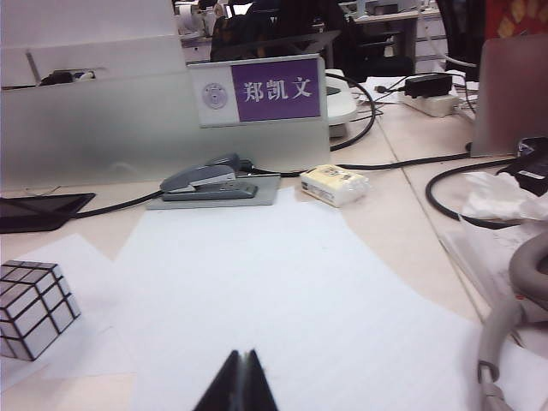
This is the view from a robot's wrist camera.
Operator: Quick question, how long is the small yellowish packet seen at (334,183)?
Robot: 86 mm
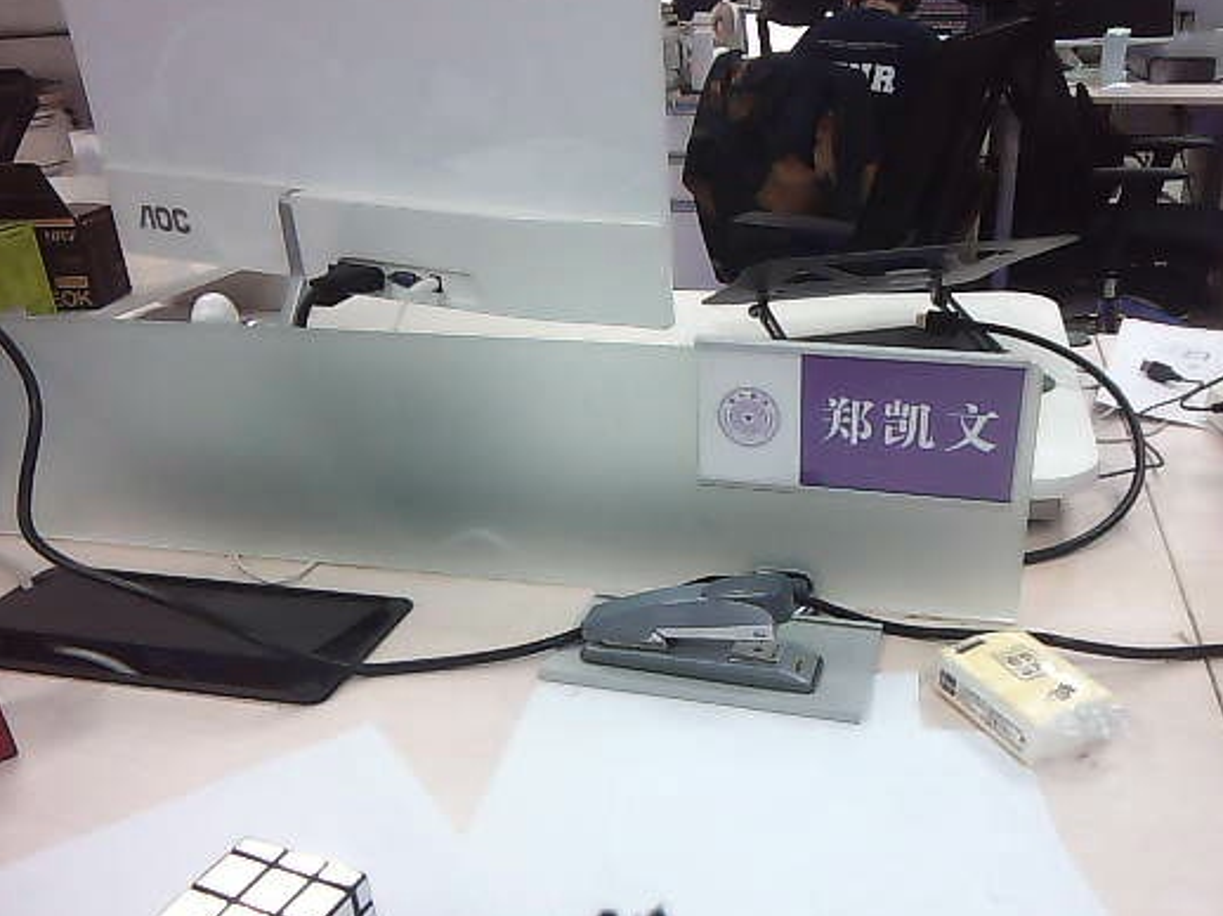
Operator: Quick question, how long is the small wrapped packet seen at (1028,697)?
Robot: 84 mm
